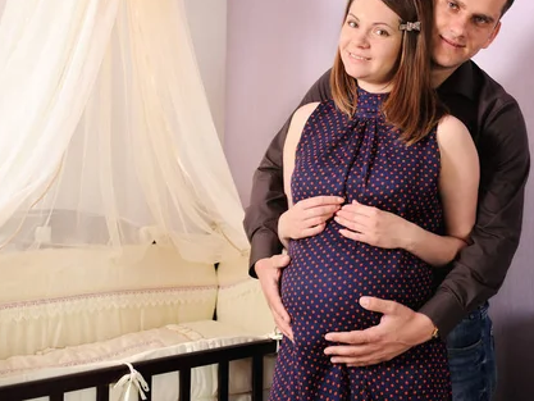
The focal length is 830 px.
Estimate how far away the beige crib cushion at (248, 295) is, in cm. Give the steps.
Endpoints: (233, 258), (261, 335)
True size ≈ 27.8 cm
Apparent size = √((261 − 233)² + (335 − 258)²) = 82 px
Distance from the camera = focal length × true size / apparent size = 830 × 27.8 / 82 = 281.4 cm
